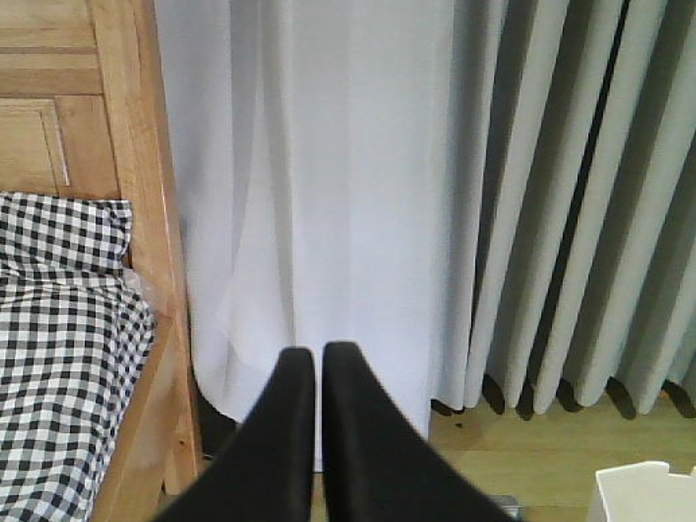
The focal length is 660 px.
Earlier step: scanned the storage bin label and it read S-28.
Which sits further from the lens, point (85,77) or point (645,289)? point (645,289)
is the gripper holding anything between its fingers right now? No, there's nothing between the fingers.
Between point (689,109) and the bed post at pixel (135,199), what's closest to the camera? the bed post at pixel (135,199)
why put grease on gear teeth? Grease reduces friction and wear where the teeth mesh.
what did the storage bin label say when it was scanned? The storage bin label read S-28.
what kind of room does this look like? A bedroom
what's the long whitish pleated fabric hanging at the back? A curtain
